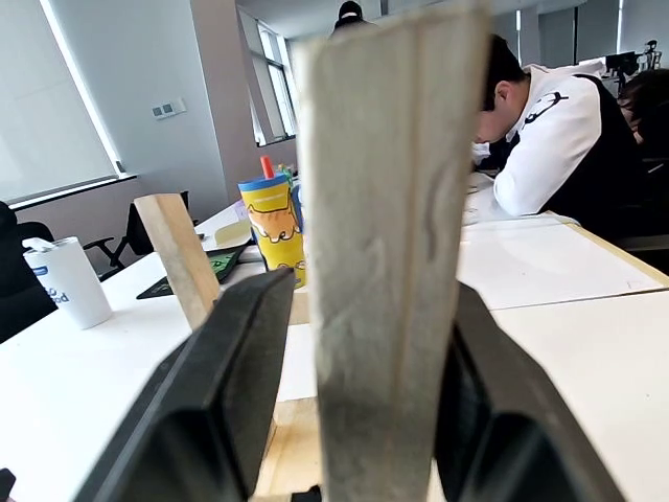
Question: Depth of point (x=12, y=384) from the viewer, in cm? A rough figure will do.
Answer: 50 cm

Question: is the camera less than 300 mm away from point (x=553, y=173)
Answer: no

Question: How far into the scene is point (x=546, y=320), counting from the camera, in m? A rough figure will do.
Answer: 0.37 m

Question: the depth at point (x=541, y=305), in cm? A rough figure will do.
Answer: 40 cm

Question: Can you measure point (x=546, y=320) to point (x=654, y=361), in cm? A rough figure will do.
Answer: 10 cm

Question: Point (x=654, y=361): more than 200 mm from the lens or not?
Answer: yes

